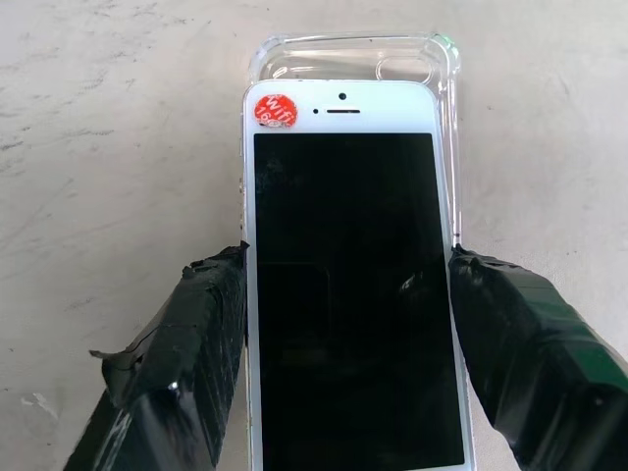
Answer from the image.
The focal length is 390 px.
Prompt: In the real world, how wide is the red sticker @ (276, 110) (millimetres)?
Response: 12 mm

